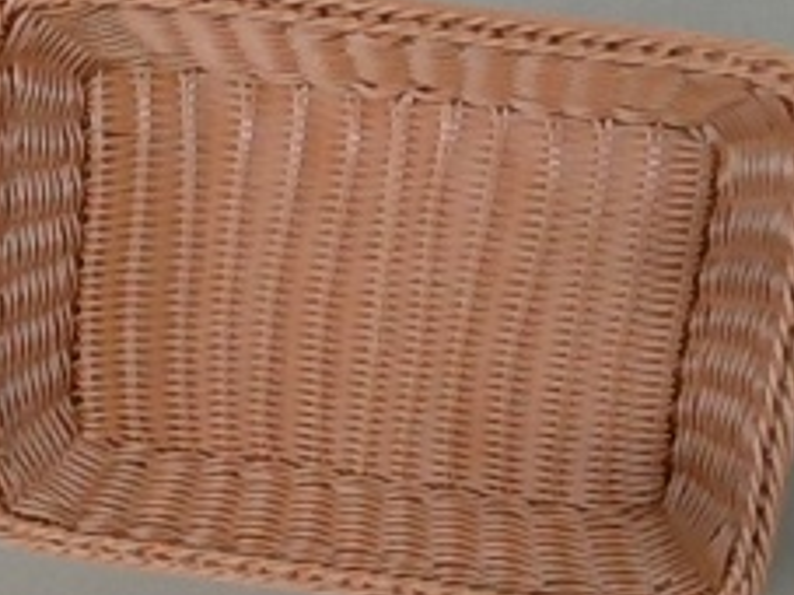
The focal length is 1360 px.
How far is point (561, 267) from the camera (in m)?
0.59
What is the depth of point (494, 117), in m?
0.58
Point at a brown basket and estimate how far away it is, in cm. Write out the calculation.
Pixel: (358, 295)
Edge pixels: (342, 593), (415, 3)
Size in pixels = sqrt((415 - 342)**2 + (593 - 3)**2) = 594 px
Actual size ~ 24.4 cm
Distance from the camera = focal length * actual size / size in pixels = 1360 * 24.4 / 594 = 55.9 cm
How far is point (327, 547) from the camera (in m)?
0.58
